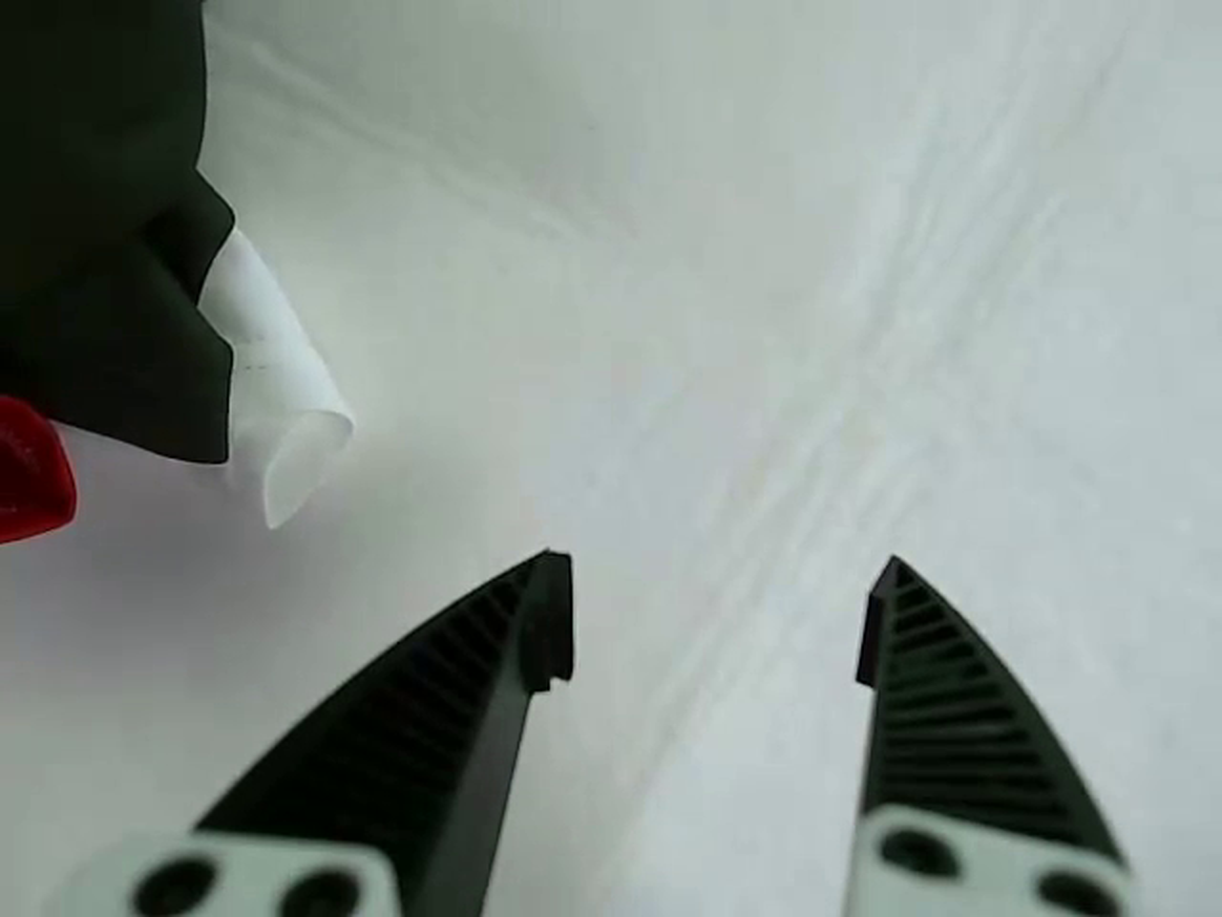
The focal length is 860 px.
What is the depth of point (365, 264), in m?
0.201
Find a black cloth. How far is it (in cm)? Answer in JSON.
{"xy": [96, 213], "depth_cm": 15.8}
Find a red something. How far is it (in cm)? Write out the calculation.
Position in the image: (29, 469)
Endpoints: (39, 413), (39, 533)
Apparent size = 533 - 413 = 120 px
Physical size ≈ 2.7 cm
Depth = focal length · physical size / apparent size = 860 · 2.7 / 120 = 19.4 cm
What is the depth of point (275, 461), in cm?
19.1
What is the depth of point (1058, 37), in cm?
18.6
